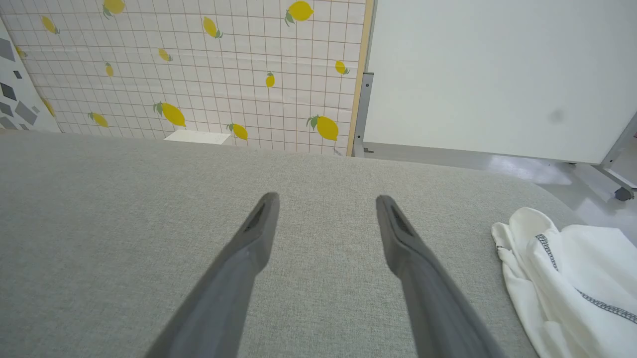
[request] Tell me the distance from the viewpoint to the spot at (333,190). (Unit: inches) Round it. Number only.
[reply] 12
[request] When you look at this photo, can you tell me which of the two, the spot at (338,25) or the spot at (393,93), is positioned farther away from the camera that took it?
[reply] spot at (393,93)
[request] How far is the spot at (379,256) from where the picture was taken? (Unit: inches) Round it. Number only.
[reply] 9
